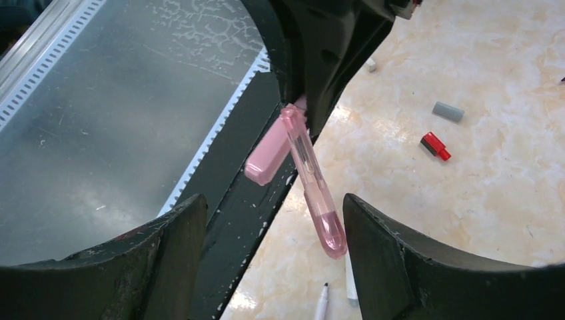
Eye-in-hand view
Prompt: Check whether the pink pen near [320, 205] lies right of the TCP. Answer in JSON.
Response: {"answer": true}

